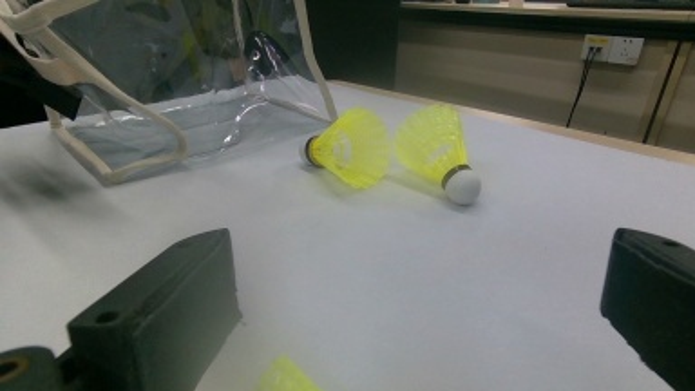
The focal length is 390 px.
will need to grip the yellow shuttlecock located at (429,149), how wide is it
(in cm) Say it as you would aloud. Five centimetres.
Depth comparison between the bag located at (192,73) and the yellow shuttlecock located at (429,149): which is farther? The bag.
